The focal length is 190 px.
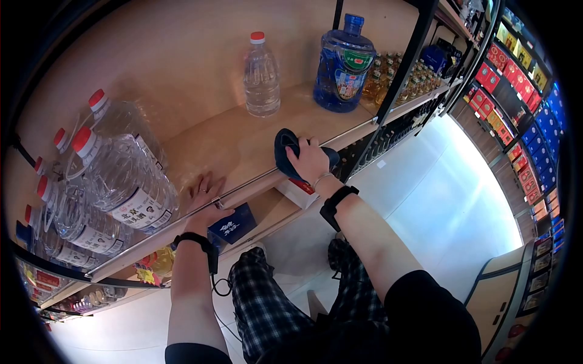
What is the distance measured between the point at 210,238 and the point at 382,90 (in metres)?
0.984

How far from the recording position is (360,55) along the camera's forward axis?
42.3 cm

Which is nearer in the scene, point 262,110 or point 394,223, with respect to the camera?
point 262,110

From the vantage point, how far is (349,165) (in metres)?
1.009

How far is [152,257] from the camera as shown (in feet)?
1.811

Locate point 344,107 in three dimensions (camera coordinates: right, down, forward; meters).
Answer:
(0.208, -0.254, 0.642)

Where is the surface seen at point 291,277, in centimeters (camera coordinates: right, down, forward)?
(1.7, 60.6, 98.4)

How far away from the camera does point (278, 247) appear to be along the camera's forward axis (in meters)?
1.045

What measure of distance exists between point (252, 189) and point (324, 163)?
0.190 meters

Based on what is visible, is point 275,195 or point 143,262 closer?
point 143,262

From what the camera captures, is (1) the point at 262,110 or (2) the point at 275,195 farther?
(2) the point at 275,195

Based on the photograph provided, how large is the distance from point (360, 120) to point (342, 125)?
8.1cm

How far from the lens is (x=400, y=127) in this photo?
1.296 m

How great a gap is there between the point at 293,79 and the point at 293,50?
0.146m

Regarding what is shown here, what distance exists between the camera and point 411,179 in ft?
4.858

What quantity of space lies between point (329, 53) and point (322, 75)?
0.305 ft

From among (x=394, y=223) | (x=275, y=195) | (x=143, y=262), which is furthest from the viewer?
(x=394, y=223)

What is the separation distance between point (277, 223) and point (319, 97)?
0.651 metres

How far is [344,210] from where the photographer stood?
34.2 cm

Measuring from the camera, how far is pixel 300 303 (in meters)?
0.867

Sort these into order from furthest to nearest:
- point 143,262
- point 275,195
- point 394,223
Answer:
point 394,223 → point 275,195 → point 143,262

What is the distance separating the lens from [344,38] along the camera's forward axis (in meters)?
0.435

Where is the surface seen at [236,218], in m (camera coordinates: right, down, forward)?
(-0.206, 0.172, 0.713)
